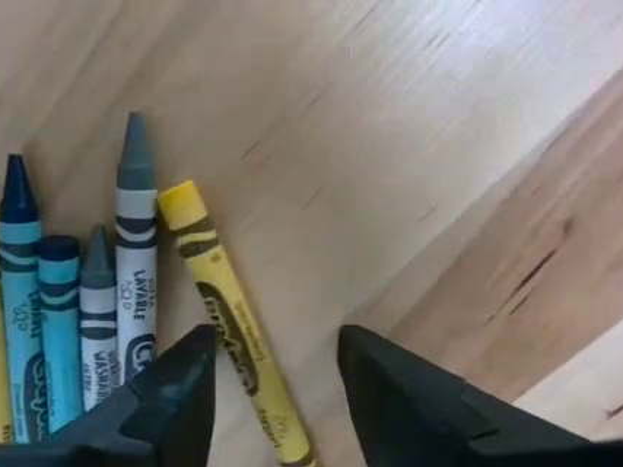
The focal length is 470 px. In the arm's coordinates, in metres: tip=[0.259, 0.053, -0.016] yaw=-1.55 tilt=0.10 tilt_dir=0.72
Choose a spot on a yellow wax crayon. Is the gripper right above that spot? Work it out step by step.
Yellow wax crayon: pixel (183, 206)
Where the gripper would land: (286, 349)
Offset right in the image ≈ -0.020 m
Offset up in the image ≈ 0.034 m
Image right, in the arm's axes = (cos(yaw), sin(yaw)) = (cos(-1.55), sin(-1.55)) = (0.021, -1.000)
Image up, in the arm's axes = (-sin(yaw), cos(yaw)) = (1.000, 0.021)
Move = offset right * image right + offset up * image up = -0.020 * (0.021, -1.000) + 0.034 * (1.000, 0.021) = (0.034, 0.021) m
Target = tip + move = (0.259, 0.053) + (0.034, 0.021) = (0.293, 0.074) m
Length of the move = sqrt(0.034^2 + 0.021^2) = 0.040 m
Lined up (within 0.02 m)? 0.040 >= 0.02, so no
